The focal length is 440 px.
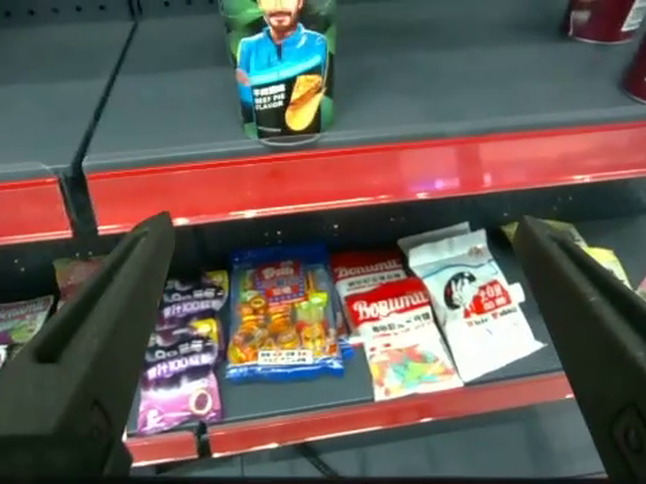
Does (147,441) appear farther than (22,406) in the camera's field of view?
Yes

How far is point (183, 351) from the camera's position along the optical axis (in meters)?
0.645

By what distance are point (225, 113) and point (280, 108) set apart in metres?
0.076

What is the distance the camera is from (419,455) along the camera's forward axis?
936 mm

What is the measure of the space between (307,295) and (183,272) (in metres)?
0.225

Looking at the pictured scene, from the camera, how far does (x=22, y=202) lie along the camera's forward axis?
291mm

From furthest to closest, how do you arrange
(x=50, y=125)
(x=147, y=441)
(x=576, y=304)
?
(x=147, y=441) → (x=50, y=125) → (x=576, y=304)

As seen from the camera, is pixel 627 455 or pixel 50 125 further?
pixel 50 125

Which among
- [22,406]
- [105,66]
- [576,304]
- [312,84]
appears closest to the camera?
[22,406]

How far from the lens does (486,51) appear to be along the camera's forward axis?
42.3 cm

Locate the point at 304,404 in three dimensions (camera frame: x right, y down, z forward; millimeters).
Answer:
(-26, 222, 602)

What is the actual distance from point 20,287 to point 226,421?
1.469ft

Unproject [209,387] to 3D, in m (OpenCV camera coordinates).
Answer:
(-0.158, 0.202, 0.605)

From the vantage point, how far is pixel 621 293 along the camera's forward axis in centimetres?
9.6

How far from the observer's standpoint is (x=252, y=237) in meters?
0.754

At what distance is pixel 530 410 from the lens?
3.300 ft

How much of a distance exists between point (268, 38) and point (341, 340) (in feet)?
1.580

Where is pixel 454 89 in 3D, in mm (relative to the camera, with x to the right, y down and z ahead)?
(104, -122, 361)

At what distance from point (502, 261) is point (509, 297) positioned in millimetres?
121

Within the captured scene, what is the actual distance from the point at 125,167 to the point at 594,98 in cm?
34.6

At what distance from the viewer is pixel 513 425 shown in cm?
98.2

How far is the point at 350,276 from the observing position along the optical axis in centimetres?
74.2

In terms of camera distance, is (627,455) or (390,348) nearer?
(627,455)
